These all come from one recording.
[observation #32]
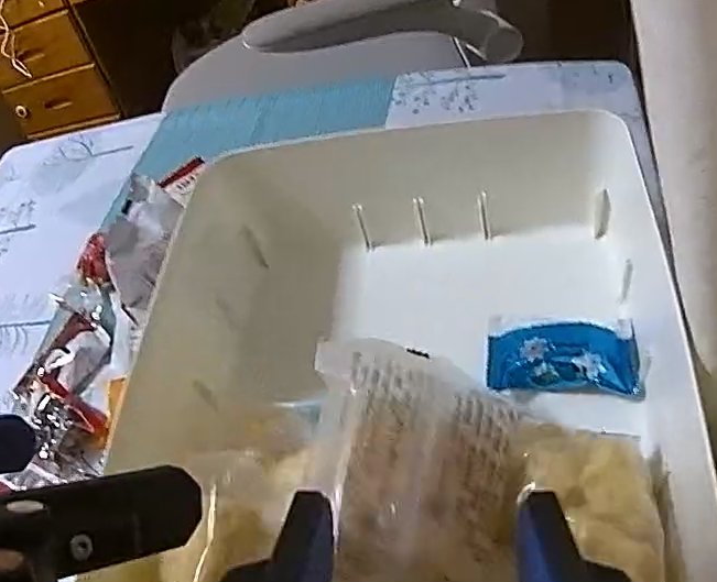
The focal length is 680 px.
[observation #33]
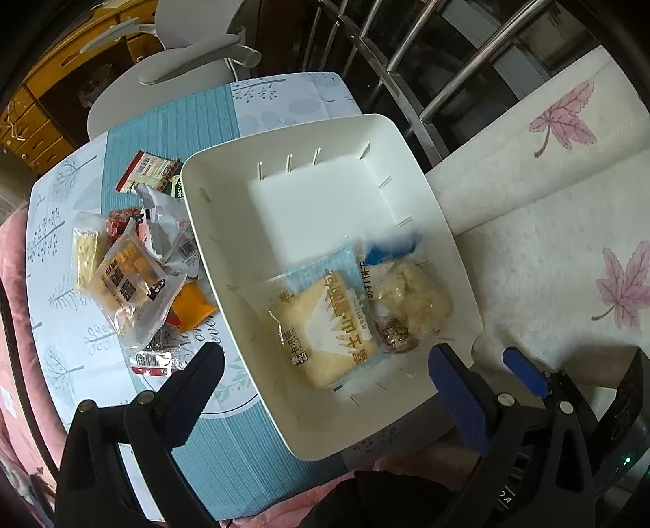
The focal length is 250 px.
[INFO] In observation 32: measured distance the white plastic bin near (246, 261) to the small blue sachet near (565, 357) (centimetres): 21
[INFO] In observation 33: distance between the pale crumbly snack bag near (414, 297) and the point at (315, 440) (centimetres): 20
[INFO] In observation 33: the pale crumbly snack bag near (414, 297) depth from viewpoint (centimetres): 28
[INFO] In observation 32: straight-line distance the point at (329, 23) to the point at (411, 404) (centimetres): 49
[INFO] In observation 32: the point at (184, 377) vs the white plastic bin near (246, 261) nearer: point at (184, 377)
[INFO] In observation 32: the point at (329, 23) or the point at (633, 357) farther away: point at (329, 23)
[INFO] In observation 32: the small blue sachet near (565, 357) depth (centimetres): 33
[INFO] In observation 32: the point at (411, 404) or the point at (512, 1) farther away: point at (512, 1)
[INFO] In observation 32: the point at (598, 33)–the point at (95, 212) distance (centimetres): 75
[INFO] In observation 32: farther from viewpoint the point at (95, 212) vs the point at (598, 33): point at (598, 33)
